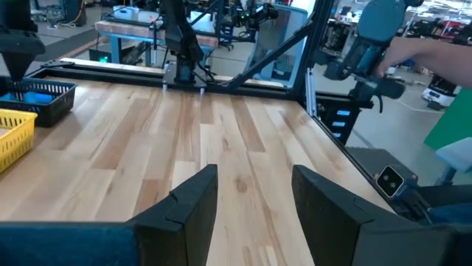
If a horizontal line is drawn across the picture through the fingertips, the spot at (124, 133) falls above it.
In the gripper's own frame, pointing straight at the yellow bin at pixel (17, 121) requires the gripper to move down.
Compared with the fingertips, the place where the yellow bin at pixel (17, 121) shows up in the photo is higher.
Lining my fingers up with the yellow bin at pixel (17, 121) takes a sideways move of 0.35 m to the left.
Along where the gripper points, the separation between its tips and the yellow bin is 0.25 m.
